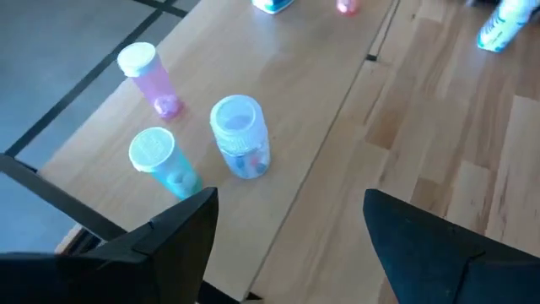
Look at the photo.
Prompt: How far forward must the end effector still travel before its fingertips draw level with the pink bottle at <139, 62> in millimeters?
Response: Approximately 96 millimeters.

Prompt: Compute the lateral displacement of the pink bottle at <139, 62> from the center of the fingertips. Use millimeters.
Response: 100 millimeters to the left, roughly.

Prompt: Looking at the wrist camera feed, what's the up/down separation between the pink bottle at <139, 62> and the gripper's pointing line in millimeters?
Response: 51 millimeters up in the wrist view.

